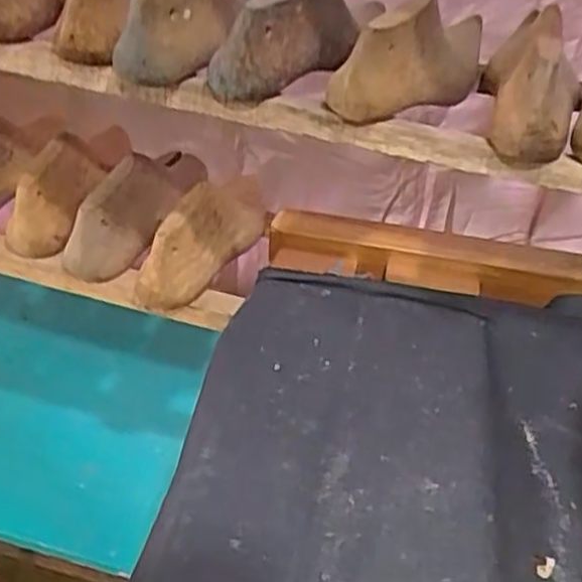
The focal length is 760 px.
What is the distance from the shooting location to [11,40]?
0.610 metres

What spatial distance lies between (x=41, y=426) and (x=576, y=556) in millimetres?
632

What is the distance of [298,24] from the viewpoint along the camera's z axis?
0.608m

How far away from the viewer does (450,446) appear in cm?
55.6

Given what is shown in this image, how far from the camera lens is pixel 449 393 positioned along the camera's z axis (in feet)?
1.980

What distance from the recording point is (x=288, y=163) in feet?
3.843

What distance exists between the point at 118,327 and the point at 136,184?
13.37 inches

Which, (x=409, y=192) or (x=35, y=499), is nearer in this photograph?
(x=35, y=499)

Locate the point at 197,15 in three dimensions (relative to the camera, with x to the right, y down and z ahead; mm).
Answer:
(-73, -215, 609)

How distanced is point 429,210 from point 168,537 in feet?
2.732

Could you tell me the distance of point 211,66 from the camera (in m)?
0.582

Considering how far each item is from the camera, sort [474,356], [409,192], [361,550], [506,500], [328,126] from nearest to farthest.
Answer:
[361,550] < [506,500] < [328,126] < [474,356] < [409,192]

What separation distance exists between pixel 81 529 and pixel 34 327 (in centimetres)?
34.2

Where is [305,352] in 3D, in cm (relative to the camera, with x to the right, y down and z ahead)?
(1.2, 5.1, 63.0)

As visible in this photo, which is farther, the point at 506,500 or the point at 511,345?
the point at 511,345

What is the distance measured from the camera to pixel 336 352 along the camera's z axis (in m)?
0.634

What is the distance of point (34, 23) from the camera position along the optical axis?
25.12 inches

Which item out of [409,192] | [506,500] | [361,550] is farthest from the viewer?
[409,192]

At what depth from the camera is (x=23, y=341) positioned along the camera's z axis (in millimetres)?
1025

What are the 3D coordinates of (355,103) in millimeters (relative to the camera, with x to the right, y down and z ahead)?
(48, -139, 572)

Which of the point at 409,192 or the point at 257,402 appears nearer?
the point at 257,402

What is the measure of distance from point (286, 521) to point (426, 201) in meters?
0.773

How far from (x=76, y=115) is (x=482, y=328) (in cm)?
75.5
